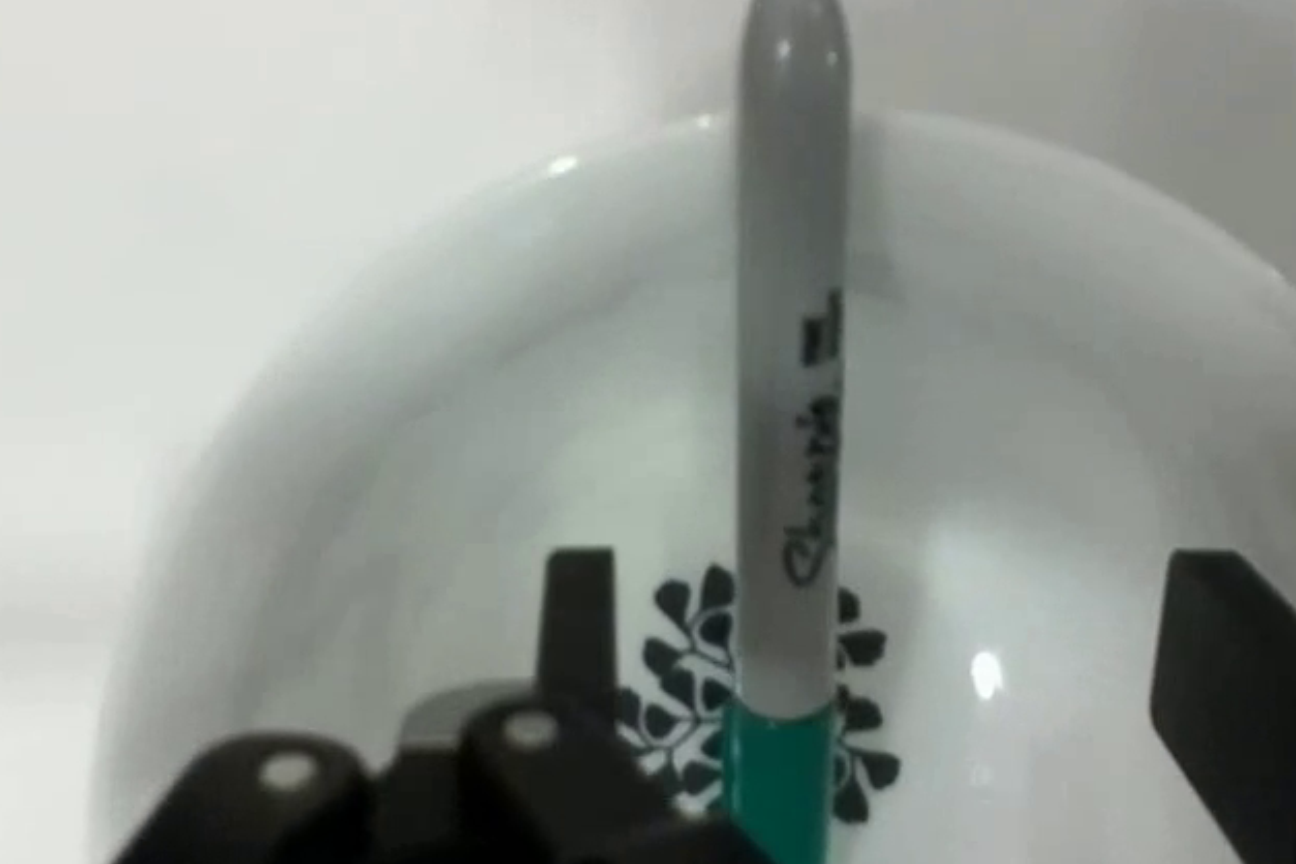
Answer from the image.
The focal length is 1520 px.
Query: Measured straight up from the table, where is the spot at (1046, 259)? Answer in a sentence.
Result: It's 2.3 inches up.
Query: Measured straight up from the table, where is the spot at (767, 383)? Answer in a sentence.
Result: It's 2.4 inches up.
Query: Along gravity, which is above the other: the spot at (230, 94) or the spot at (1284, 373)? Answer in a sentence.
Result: The spot at (1284, 373) is higher.
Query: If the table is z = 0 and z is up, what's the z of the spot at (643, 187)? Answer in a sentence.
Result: It's 2.4 inches up.
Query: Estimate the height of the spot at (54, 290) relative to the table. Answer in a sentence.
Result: It's 0.0 inches up.
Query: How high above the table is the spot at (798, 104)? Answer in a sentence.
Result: It's 3.0 inches up.
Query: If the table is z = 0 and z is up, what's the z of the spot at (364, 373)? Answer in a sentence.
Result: It's 2.3 inches up.
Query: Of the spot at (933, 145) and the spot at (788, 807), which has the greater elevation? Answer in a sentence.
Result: It's the spot at (933, 145).
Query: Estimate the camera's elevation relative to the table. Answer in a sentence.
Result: It's 8.5 inches up.
